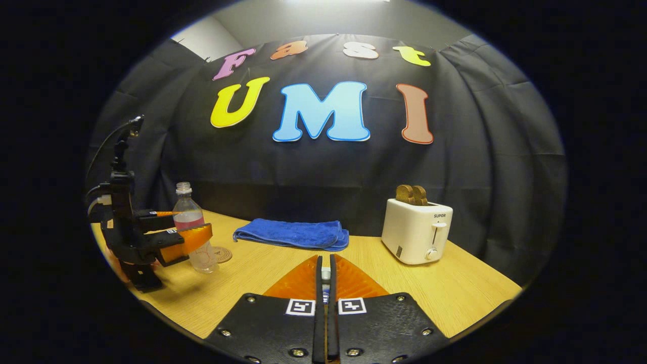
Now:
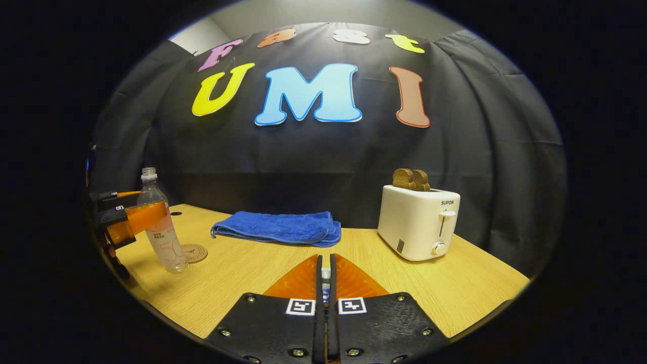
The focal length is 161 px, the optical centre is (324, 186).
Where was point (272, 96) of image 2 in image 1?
[288, 113]
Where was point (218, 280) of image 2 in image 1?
[243, 278]
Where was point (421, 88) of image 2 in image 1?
[426, 104]
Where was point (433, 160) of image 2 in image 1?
[435, 174]
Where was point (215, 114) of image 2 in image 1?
[234, 126]
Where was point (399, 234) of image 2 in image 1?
[398, 242]
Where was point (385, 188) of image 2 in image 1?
[389, 201]
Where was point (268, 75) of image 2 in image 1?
[283, 91]
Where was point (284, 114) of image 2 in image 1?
[300, 132]
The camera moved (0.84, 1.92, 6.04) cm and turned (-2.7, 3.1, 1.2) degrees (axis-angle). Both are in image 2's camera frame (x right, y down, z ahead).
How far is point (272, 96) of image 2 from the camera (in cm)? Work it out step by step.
Same point in image 1: (288, 113)
Lens distortion: too large to triangulate
Depth ≈ 44.2 cm
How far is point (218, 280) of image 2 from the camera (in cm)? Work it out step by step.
Same point in image 1: (243, 278)
Lens distortion: too large to triangulate
Depth ≈ 17.1 cm
